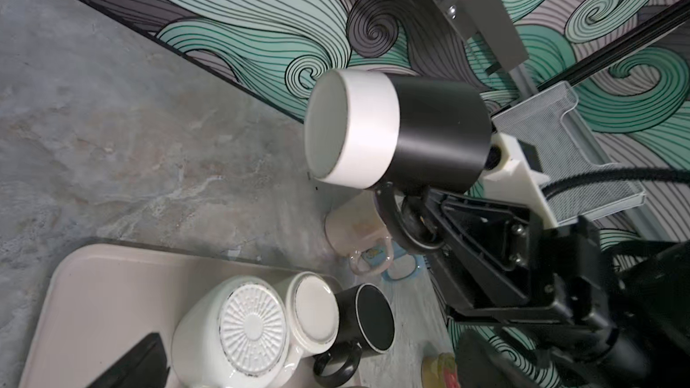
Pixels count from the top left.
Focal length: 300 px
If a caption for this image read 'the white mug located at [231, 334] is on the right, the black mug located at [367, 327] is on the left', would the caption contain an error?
Yes
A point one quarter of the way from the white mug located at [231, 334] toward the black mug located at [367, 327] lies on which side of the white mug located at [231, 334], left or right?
Right
